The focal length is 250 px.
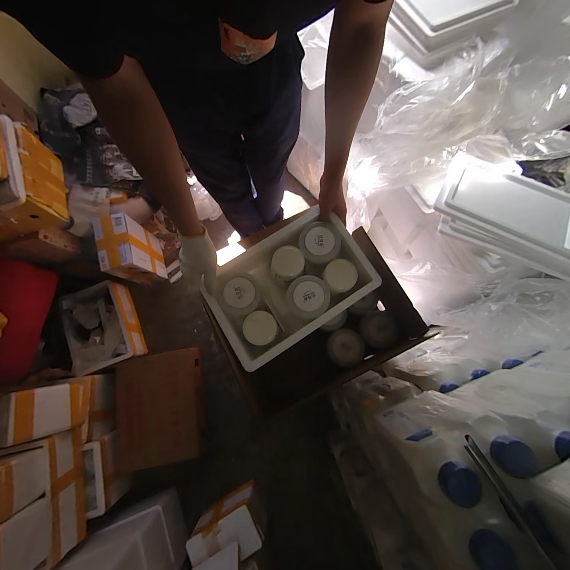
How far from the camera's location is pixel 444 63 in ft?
2.139

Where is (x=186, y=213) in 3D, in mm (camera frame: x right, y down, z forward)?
(-177, -128, 451)

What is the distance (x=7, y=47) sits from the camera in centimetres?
84.2

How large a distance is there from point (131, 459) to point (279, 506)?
56.2 centimetres

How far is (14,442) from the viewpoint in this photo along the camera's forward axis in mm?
695

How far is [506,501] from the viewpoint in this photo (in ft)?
0.862

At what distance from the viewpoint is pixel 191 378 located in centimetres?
100.2

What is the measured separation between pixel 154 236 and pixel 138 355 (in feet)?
1.700

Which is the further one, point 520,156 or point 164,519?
point 164,519

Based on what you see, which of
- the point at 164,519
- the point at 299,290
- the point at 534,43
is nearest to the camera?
the point at 299,290

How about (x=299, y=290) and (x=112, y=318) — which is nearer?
(x=299, y=290)

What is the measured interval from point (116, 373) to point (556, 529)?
120.0 cm

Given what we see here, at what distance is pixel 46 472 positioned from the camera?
0.726m

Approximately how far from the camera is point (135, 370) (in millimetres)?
1009

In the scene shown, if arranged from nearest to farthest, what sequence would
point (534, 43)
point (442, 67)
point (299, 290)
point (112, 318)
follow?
point (299, 290) < point (442, 67) < point (534, 43) < point (112, 318)

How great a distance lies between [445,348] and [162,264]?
1155 millimetres

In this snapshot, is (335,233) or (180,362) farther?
(180,362)

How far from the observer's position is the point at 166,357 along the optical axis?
3.431 ft

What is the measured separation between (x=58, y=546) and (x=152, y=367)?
20.54 inches

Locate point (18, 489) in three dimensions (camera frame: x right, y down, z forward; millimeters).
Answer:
(-699, 535, 653)

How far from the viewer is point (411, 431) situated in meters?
0.360

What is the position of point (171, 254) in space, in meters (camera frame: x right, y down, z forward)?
(-0.534, -0.144, 1.175)

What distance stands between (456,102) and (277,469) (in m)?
1.348
